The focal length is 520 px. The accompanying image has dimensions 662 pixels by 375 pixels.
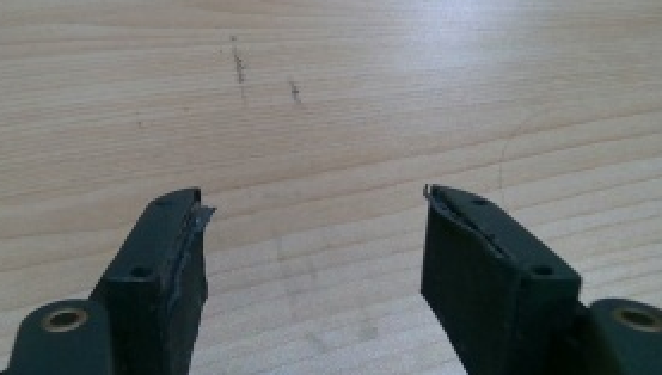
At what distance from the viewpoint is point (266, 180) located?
187 millimetres

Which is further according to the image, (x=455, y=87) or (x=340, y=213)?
(x=455, y=87)

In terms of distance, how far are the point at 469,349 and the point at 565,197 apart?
4.98 inches

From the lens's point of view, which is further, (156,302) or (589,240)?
(589,240)

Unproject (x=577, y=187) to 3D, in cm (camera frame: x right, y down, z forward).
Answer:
(8.9, 0.0, 20.2)

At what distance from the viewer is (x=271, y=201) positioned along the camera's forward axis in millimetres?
182

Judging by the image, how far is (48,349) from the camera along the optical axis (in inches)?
2.29

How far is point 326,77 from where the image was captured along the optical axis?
221mm

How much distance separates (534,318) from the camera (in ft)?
0.252

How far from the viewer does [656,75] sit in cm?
24.4

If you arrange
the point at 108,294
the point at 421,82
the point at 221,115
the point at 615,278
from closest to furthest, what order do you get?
the point at 108,294, the point at 615,278, the point at 221,115, the point at 421,82

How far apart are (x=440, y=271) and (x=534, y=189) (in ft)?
0.365

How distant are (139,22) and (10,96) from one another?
0.217 feet

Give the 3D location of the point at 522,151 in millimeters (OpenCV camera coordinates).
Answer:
(72, -14, 209)

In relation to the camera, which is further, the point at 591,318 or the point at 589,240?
the point at 589,240

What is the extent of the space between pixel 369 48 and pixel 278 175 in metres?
0.081

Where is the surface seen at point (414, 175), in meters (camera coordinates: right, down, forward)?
(0.030, -0.004, 0.196)

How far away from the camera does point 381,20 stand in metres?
0.247

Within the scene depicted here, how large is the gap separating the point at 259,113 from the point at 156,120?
0.133 ft

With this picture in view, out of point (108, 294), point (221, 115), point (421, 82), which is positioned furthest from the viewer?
point (421, 82)

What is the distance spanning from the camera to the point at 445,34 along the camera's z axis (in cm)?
24.5

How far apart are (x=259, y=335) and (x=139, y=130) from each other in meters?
0.094

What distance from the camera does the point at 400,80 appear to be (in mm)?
225
